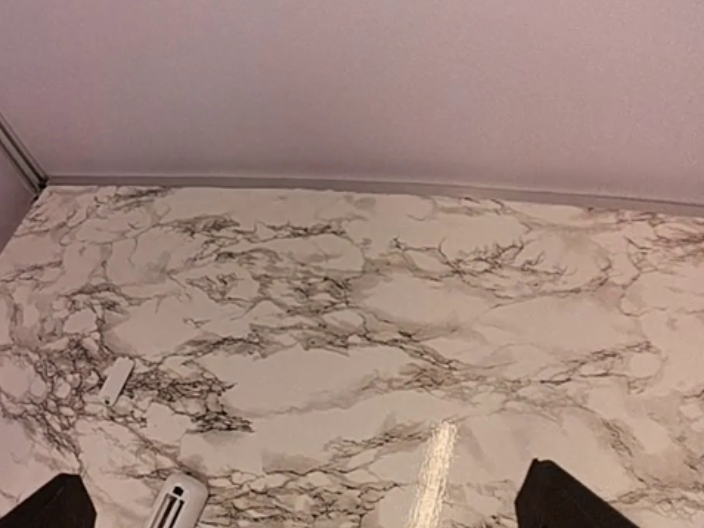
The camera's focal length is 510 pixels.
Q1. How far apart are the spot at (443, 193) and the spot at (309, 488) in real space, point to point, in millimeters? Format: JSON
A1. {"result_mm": 375}

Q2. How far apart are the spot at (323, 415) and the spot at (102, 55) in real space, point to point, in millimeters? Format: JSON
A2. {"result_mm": 533}

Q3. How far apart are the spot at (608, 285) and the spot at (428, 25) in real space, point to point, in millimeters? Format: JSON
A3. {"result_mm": 327}

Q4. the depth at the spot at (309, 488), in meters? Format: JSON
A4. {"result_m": 0.430}

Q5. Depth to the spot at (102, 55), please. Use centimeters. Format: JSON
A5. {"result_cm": 58.2}

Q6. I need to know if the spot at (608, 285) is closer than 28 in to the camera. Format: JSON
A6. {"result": true}

